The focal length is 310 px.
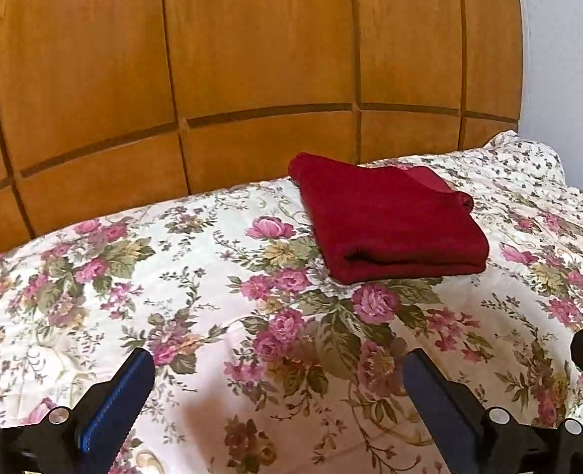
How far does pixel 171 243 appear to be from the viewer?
1.308ft

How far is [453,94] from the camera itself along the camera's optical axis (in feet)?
2.383

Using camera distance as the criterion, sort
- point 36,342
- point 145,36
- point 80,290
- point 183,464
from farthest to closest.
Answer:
point 145,36 > point 80,290 > point 36,342 > point 183,464

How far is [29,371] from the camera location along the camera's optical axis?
20.7 cm

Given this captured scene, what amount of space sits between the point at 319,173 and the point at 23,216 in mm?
625

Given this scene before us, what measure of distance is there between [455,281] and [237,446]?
0.277 meters

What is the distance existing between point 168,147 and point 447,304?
547 millimetres

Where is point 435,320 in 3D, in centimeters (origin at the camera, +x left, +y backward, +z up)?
(-13.6, -25.9, -7.5)

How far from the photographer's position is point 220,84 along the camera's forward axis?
21.17 inches

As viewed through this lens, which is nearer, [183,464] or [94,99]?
[183,464]

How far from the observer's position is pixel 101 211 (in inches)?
21.84

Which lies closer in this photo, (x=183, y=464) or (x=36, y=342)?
(x=183, y=464)

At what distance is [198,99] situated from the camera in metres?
0.537

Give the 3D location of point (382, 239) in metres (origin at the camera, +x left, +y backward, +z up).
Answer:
(-0.092, -0.298, -0.001)

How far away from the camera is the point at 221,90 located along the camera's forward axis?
54.4cm

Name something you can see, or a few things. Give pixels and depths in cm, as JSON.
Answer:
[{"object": "wooden panelled wall", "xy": [180, 59], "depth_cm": 48.6}, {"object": "folded dark red knit garment", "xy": [388, 221], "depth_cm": 33.3}, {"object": "floral quilt", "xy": [259, 332], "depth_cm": 26.0}, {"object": "floral quilted bedspread", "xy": [229, 332], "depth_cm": 26.1}]

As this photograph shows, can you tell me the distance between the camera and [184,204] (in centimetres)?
50.7

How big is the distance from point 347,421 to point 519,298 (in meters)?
0.249
